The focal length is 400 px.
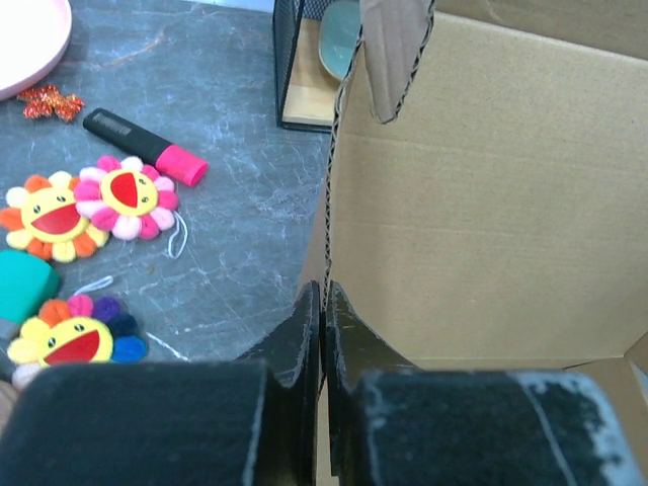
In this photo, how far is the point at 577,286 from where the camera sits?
0.251 meters

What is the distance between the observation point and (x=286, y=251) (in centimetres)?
32.4

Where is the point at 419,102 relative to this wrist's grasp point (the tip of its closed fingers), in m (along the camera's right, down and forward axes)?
(0.037, -0.074, 0.007)

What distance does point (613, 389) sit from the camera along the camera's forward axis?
0.294 metres

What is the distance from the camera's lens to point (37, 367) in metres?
0.230

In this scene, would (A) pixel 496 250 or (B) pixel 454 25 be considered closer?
(B) pixel 454 25

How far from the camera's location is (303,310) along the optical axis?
113 mm

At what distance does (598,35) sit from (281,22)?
286 mm

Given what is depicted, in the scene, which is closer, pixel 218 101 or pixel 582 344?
pixel 582 344

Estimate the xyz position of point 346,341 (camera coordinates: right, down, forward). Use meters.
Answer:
(0.004, 0.022, 0.090)

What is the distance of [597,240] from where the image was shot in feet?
0.742

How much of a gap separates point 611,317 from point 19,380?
15.12 inches

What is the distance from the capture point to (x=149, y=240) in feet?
0.988

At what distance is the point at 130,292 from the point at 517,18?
27.7cm

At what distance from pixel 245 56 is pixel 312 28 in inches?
3.22

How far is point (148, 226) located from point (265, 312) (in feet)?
0.355

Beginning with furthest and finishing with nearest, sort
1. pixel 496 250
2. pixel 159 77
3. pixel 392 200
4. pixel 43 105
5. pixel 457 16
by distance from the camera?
pixel 159 77 > pixel 43 105 > pixel 496 250 > pixel 392 200 > pixel 457 16

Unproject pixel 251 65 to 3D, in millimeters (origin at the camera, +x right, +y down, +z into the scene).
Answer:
(-82, -186, 411)

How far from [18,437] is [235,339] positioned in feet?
0.859

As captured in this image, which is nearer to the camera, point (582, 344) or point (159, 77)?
point (582, 344)

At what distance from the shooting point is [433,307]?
9.43 inches

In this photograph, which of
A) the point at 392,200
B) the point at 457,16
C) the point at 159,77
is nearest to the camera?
the point at 457,16

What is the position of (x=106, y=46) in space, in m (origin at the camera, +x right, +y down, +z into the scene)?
(-0.214, -0.190, 0.377)

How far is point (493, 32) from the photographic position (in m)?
0.145

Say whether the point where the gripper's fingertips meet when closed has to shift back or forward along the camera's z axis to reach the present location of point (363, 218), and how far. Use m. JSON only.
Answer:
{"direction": "forward", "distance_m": 0.037}

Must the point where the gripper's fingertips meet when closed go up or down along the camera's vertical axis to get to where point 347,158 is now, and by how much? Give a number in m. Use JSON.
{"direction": "up", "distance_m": 0.054}

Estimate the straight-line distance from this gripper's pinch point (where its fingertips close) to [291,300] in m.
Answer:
0.162
